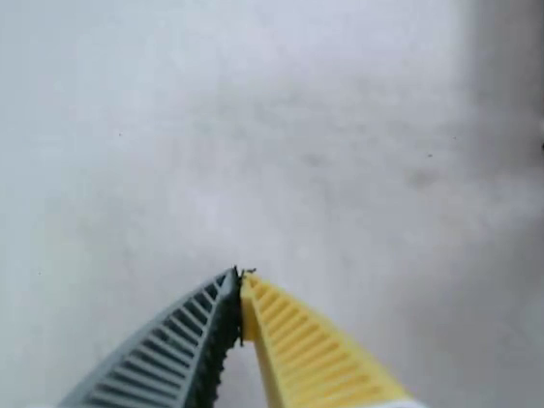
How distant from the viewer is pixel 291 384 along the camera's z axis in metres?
0.090

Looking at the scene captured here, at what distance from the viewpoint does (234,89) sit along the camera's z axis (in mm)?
208

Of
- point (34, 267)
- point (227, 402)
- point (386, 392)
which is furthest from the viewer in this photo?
point (34, 267)

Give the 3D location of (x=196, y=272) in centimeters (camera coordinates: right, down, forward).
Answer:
(-3.1, 2.8, 18.1)

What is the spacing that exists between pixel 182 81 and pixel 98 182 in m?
0.065

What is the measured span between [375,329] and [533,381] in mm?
49

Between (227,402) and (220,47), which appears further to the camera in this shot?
(220,47)

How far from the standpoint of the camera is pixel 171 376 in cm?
8.8

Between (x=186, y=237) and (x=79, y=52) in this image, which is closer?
(x=186, y=237)

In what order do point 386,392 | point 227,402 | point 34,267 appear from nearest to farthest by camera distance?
point 386,392
point 227,402
point 34,267

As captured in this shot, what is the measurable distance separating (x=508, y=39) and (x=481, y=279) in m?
0.098

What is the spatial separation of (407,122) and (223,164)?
0.080m

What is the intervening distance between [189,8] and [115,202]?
0.114 metres

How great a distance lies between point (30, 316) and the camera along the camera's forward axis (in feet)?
0.644

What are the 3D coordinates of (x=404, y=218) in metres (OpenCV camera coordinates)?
(0.049, 0.006, 0.164)

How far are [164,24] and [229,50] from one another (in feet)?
0.157

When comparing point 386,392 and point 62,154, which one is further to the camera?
point 62,154

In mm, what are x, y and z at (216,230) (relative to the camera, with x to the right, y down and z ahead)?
(-24, 11, 185)

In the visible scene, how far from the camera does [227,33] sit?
222mm

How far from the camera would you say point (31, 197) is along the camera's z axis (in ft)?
0.726

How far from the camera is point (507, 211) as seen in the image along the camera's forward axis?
156 mm

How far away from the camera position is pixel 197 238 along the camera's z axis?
187 millimetres

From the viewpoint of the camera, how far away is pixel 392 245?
16.3 cm
